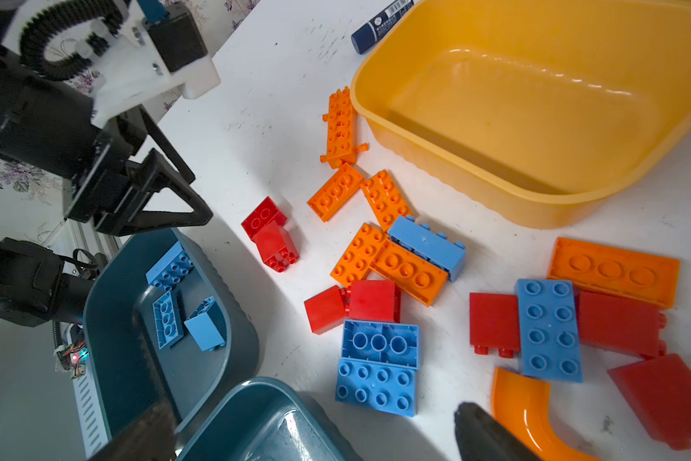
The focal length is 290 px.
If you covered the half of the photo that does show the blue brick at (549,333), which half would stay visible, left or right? left
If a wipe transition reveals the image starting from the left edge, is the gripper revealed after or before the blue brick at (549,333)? before
